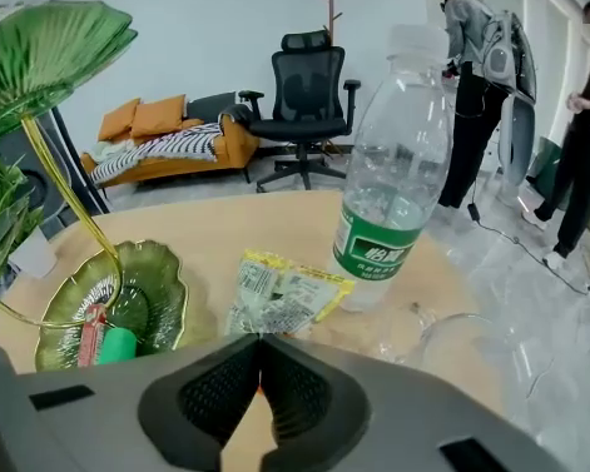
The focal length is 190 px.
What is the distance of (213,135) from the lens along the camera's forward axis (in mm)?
1185

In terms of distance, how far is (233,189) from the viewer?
1.35 m

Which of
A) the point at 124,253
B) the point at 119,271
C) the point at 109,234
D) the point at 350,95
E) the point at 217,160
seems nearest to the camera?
the point at 119,271

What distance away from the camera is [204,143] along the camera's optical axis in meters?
1.14

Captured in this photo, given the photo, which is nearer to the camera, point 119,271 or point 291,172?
point 119,271

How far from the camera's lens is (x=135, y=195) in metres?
1.43

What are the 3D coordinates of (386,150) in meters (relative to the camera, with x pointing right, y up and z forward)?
(0.052, 0.048, 0.101)

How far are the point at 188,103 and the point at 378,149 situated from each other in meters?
2.07

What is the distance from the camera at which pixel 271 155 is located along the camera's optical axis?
1.82 metres

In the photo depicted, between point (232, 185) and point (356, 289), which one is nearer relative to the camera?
point (356, 289)

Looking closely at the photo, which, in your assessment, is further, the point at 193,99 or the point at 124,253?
the point at 193,99

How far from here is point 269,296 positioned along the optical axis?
0.12 metres

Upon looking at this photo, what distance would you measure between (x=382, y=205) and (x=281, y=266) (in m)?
0.08

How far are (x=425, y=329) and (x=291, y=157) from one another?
182.5 cm

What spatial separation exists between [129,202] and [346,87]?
1.92 m

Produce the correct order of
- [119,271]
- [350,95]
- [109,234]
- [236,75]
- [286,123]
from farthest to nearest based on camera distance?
[236,75], [286,123], [350,95], [109,234], [119,271]

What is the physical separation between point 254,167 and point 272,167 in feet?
0.53

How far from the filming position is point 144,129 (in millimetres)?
1291

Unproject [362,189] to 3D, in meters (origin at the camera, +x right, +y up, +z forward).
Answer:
(0.044, 0.030, 0.120)

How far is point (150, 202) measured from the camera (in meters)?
1.31

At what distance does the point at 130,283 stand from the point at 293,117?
57.40 inches

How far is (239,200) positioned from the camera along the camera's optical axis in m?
0.37

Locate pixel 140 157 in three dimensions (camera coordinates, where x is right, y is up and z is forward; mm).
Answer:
(-1197, 653, 1156)
